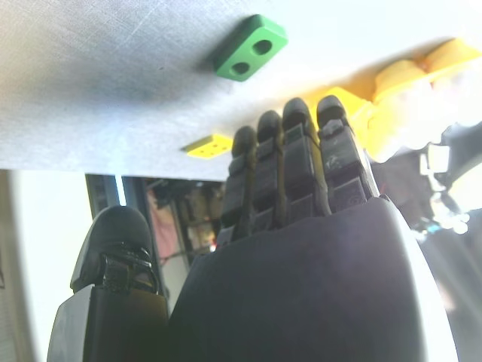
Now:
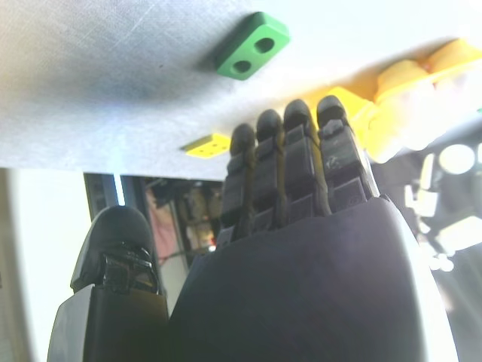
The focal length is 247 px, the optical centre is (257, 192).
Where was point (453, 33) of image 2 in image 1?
[450, 33]
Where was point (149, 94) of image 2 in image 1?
[150, 96]
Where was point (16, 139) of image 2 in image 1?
[20, 140]
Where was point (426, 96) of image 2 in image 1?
[424, 96]
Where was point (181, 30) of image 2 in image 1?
[181, 33]
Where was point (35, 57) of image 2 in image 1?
[38, 61]
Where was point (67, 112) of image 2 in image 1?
[69, 114]
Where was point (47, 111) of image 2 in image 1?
[49, 114]
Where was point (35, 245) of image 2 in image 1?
[38, 246]
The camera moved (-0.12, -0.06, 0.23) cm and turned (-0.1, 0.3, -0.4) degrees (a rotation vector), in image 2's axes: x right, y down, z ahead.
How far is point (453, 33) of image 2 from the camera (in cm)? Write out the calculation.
In image 1: (450, 33)
Lens distortion: small
Corrected for the turn = (450, 33) rotated by (0.1, -0.3, 0.4) degrees = (449, 34)
Disparity in x = 449 - 453 = -4 px, too small to triangulate
Estimated depth ~ 18.1 cm
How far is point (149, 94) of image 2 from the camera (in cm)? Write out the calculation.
In image 1: (150, 96)
Lens distortion: small
Corrected for the turn = (150, 96) rotated by (0.1, -0.3, 0.4) degrees = (149, 95)
Disparity in y = 95 - 94 = 1 px, too small to triangulate
Estimated depth ~ 15.7 cm
